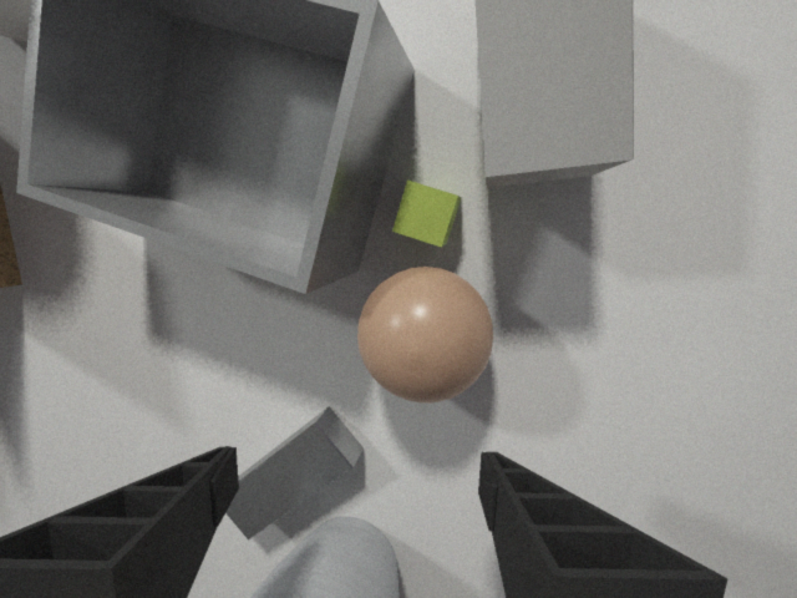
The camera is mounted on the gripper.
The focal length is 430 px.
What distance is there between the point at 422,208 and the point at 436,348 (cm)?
6.1
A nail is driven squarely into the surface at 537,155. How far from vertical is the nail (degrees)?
0
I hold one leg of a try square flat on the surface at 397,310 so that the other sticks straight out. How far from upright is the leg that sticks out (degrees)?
36
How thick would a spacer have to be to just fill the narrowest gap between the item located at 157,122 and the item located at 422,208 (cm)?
1.5
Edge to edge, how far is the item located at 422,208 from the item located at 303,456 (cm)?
10.1
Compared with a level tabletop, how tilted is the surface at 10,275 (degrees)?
90
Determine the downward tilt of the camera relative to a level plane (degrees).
74
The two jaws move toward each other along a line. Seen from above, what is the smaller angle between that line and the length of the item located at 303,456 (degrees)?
42
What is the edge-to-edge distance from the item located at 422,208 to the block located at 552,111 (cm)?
1.2
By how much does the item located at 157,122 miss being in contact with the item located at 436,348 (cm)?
1.5
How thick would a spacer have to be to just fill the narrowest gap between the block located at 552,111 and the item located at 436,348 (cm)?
3.7
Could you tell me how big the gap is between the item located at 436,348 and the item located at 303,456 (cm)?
4.6
